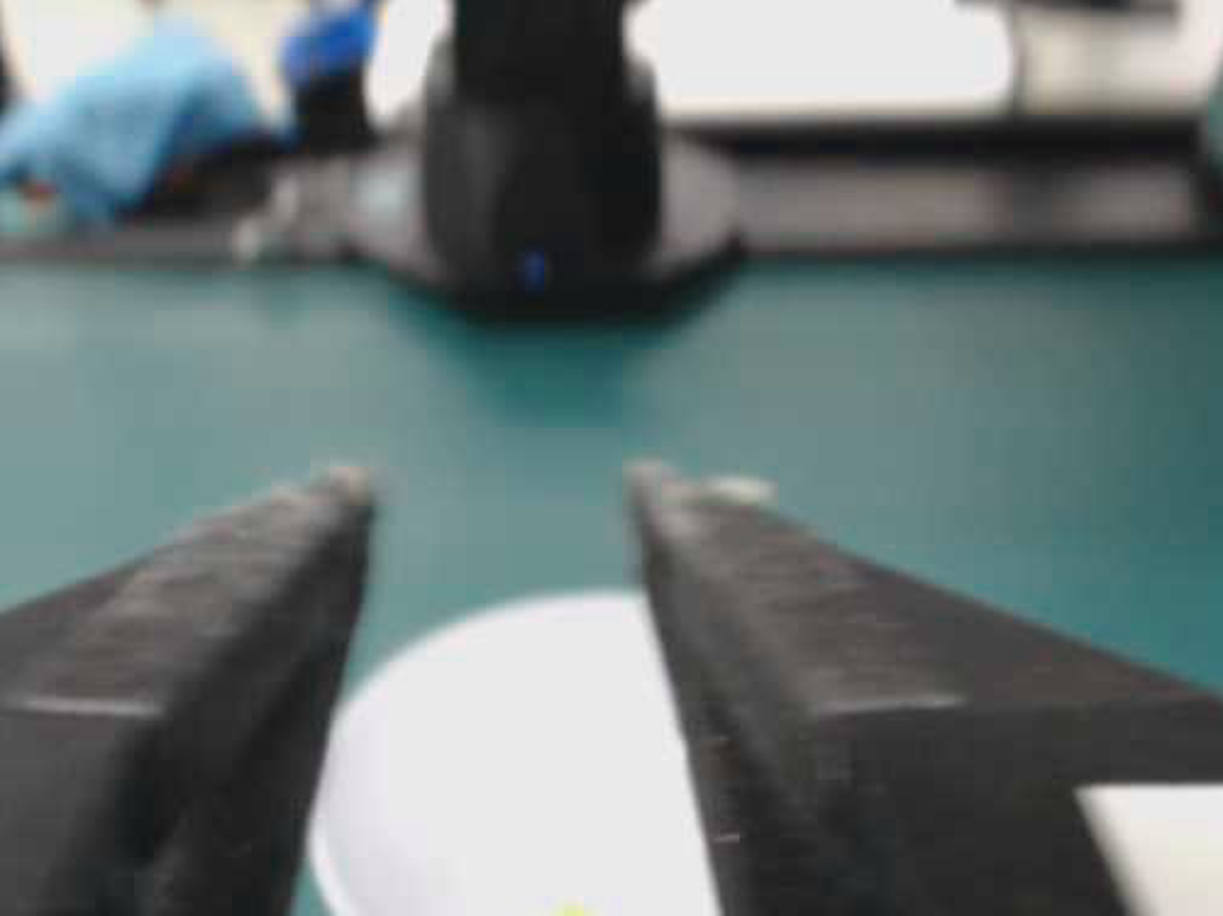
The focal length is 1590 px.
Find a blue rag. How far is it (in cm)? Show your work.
Location: (172, 98)
Edges: (25, 182), (234, 64)
Apparent span = sqrt((234 - 25)**2 + (182 - 64)**2) = 240 px
Actual span ~ 13.0 cm
Distance = focal length * actual span / apparent span = 1590 * 13.0 / 240 = 86.1 cm
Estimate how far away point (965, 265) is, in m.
0.800
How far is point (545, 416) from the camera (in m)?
0.671
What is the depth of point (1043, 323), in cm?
74.8
